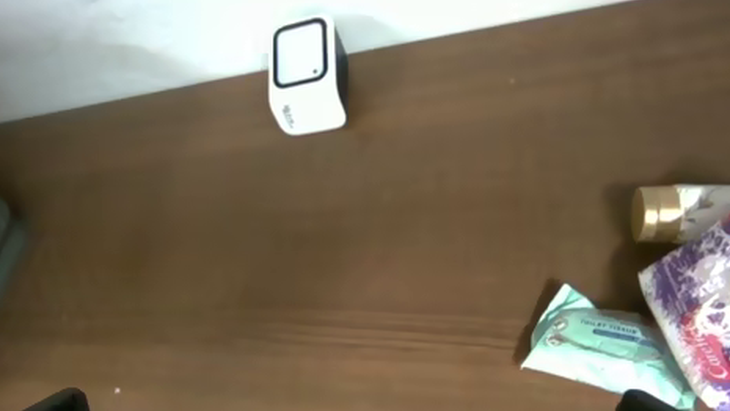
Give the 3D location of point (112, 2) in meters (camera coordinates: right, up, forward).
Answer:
(-0.345, 0.277, 0.694)

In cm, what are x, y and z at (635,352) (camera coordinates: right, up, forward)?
(19.7, -10.8, 37.4)

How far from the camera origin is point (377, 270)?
0.53m

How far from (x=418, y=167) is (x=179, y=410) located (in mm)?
365

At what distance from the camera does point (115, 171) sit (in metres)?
0.75

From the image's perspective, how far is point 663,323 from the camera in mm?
363

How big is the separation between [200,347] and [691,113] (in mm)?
556

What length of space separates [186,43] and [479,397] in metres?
0.62

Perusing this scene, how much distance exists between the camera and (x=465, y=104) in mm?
610

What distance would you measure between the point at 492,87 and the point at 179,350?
0.47 meters

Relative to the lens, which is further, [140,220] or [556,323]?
[140,220]

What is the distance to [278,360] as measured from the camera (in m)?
0.50

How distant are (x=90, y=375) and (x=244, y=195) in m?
0.28

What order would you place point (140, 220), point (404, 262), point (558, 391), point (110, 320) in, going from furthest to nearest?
point (140, 220), point (110, 320), point (404, 262), point (558, 391)

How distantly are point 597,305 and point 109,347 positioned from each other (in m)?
0.53

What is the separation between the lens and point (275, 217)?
60.7 centimetres

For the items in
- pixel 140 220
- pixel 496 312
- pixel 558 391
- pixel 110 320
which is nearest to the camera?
pixel 558 391

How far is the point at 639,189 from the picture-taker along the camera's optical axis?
438mm

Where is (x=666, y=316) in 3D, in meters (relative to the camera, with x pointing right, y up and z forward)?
(0.212, -0.078, 0.362)

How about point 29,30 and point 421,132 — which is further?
point 29,30

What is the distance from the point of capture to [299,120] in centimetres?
64.5

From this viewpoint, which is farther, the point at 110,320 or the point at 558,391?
the point at 110,320

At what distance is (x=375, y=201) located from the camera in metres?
0.57
